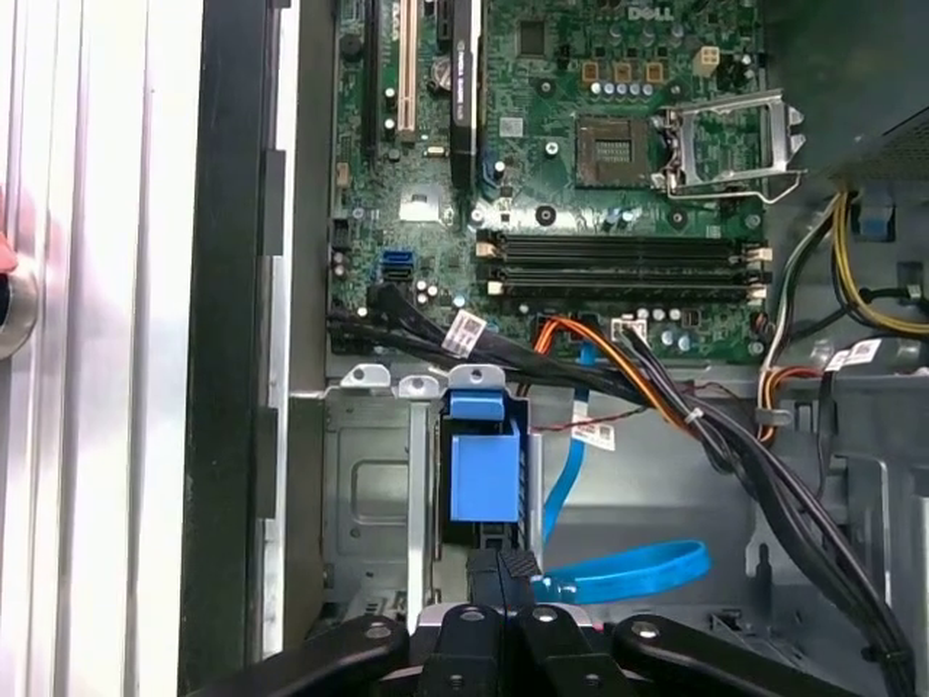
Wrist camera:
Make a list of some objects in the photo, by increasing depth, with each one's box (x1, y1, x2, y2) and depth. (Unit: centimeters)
round metal object: [631, 621, 660, 640], 10.8 cm
yellow cable: [833, 193, 929, 335], 30.0 cm
metal CPU socket bracket: [653, 90, 806, 205], 32.3 cm
round metal object: [536, 205, 557, 227], 32.4 cm
green motherboard: [330, 0, 764, 363], 32.5 cm

